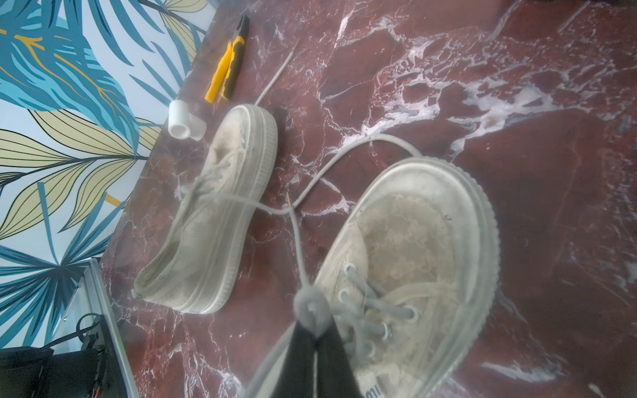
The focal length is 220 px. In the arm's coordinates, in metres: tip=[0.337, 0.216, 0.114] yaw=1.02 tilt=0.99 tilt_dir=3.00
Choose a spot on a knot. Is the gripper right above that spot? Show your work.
Knot: pixel (313, 312)
Going straight down, the gripper lands at: (354, 317)
Error right in the picture ≈ 0.005 m, after correcting for the viewing angle (in raw pixels, the point is left of the landing spot)
Error up in the picture ≈ 0.004 m
Picture right, in the arm's axes = (cos(yaw), sin(yaw)) = (cos(1.02), sin(1.02)) = (0.523, 0.852)
Picture up, in the arm's axes = (-sin(yaw), cos(yaw)) = (-0.852, 0.523)
Move = error right × picture right + error up × picture up = 0.005 × (0.523, 0.852) + 0.004 × (-0.852, 0.523) = (-0.001, 0.006) m
Target = tip + move = (0.337, 0.216) + (-0.001, 0.006) = (0.336, 0.222) m
Distance to move = √((-0.001)² + 0.006²) = 0.006 m
Lined up (within 0.02 m)? 0.006 < 0.02, so yes
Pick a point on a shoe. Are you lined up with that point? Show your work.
Shoe: pixel (186, 279)
Going straight down, the gripper lands at: (354, 317)
Error right in the picture ≈ -0.184 m
Error up in the picture ≈ 0.026 m
Picture right, in the arm's axes = (cos(yaw), sin(yaw)) = (cos(1.02), sin(1.02)) = (0.523, 0.852)
Picture up, in the arm's axes = (-sin(yaw), cos(yaw)) = (-0.852, 0.523)
Move = error right × picture right + error up × picture up = -0.184 × (0.523, 0.852) + 0.026 × (-0.852, 0.523) = (-0.118, -0.143) m
Target = tip + move = (0.337, 0.216) + (-0.118, -0.143) = (0.219, 0.073) m
Distance to move = √((-0.118)² + (-0.143)²) = 0.185 m
Lined up (within 0.02 m)? 0.185 ≥ 0.02, so no
